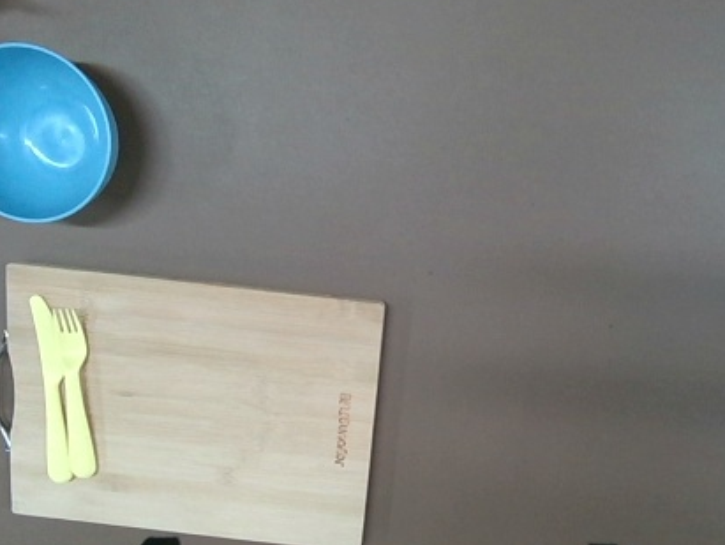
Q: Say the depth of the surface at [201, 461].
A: 63.0 cm
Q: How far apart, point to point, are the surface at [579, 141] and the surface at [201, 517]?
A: 48.0 cm
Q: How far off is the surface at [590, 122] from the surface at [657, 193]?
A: 8.4 cm
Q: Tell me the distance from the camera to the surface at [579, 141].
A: 57.2 cm
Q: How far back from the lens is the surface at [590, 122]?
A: 56.9 cm
